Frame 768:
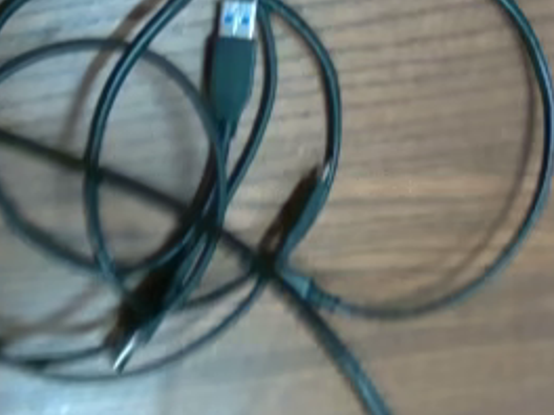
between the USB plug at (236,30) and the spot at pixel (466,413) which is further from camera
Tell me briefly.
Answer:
The spot at pixel (466,413) sits farther back.
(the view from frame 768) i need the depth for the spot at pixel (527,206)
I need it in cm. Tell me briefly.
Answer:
It's roughly 31.8cm from the lens.
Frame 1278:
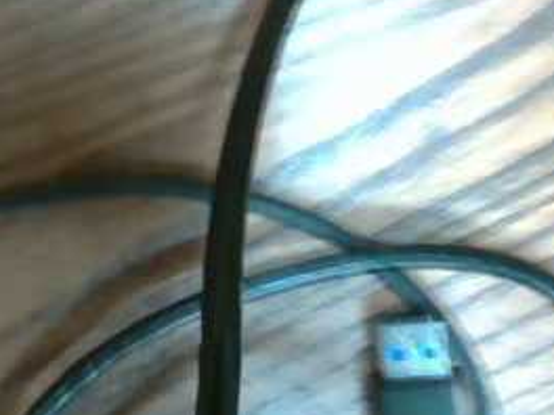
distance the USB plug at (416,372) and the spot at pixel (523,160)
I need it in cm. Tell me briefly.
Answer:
Best guess: 4.6cm.
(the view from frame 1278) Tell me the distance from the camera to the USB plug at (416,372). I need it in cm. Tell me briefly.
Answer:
Somewhere near 13.5cm.
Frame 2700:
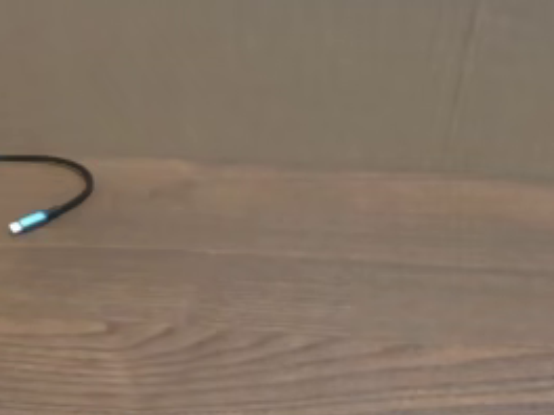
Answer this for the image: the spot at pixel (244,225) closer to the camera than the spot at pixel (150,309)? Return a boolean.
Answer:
False
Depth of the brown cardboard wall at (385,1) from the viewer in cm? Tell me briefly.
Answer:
Approximately 56.5cm.
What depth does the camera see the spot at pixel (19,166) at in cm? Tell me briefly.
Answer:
It's 58.2cm away.
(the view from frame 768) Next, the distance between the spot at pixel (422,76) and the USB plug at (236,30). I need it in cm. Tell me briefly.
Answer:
About 8.3cm.
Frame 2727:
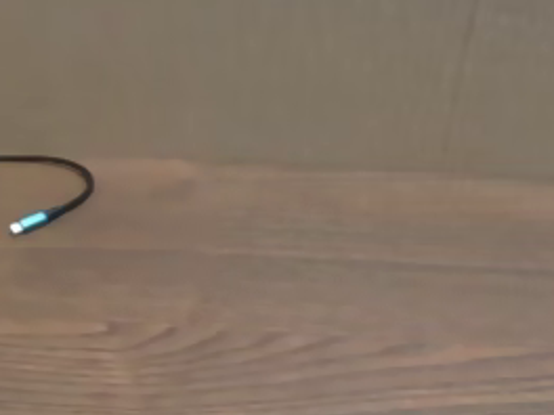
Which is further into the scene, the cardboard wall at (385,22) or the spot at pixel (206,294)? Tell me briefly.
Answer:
The cardboard wall at (385,22).
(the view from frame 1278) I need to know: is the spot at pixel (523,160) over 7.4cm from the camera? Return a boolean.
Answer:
True
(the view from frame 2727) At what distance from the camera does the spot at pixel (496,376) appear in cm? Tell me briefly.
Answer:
Roughly 38.0cm from the viewpoint.
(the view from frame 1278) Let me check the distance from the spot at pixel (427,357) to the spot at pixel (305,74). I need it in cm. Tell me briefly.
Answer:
Somewhere around 5.9cm.
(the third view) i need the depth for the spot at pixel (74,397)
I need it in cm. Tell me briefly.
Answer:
The camera is 33.6cm from the spot at pixel (74,397).
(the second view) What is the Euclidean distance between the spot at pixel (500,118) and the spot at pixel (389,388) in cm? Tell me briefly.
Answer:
The distance is about 5.6cm.
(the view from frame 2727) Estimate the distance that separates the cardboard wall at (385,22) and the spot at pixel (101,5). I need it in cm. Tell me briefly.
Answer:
Just about 23.0cm.
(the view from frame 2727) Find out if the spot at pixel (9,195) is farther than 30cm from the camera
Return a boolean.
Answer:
True
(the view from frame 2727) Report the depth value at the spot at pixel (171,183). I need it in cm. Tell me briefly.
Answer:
Maybe 57.2cm.
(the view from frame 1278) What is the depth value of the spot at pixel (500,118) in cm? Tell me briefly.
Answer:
Roughly 13.3cm from the viewpoint.
